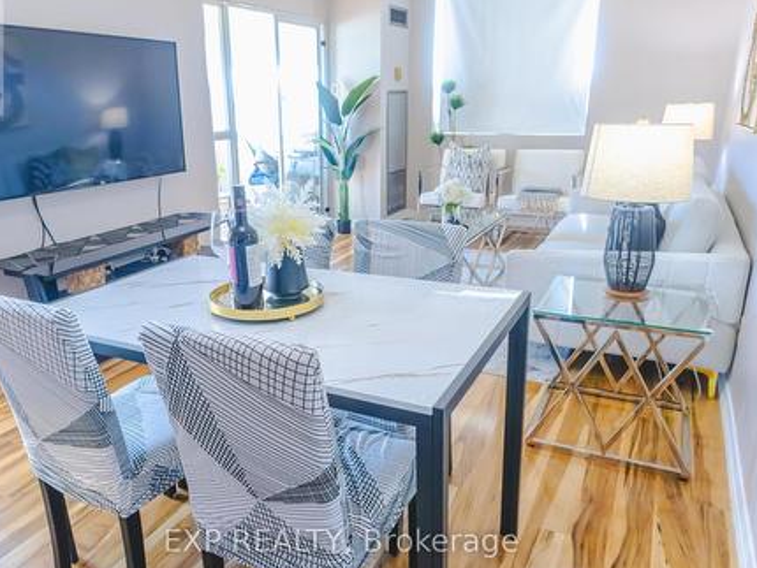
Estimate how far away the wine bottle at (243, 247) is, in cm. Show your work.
Endpoints: (240, 185), (249, 309)
Physical size ≈ 33.9 cm
Apparent size = √((249 - 240)² + (309 - 185)²) = 124 px
Focal length ≈ 600 px
Depth = focal length × physical size / apparent size = 600 × 33.9 / 124 = 164.0 cm
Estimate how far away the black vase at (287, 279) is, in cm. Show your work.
Endpoints: (284, 253), (284, 305)
Physical size ≈ 14.7 cm
Apparent size = 305 - 253 = 52 px
Depth = focal length × physical size / apparent size = 600 × 14.7 / 52 = 169.6 cm
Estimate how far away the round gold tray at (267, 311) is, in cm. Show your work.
Endpoints: (208, 301), (324, 302)
Physical size ≈ 31.9 cm
Apparent size = √((324 - 208)² + (302 - 301)²) = 116 px
Depth = focal length × physical size / apparent size = 600 × 31.9 / 116 = 165.0 cm
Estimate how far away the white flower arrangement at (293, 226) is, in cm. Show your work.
Endpoints: (251, 219), (327, 219)
Physical size ≈ 20.4 cm
Apparent size = 327 - 251 = 76 px
Depth = focal length × physical size / apparent size = 600 × 20.4 / 76 = 161.1 cm
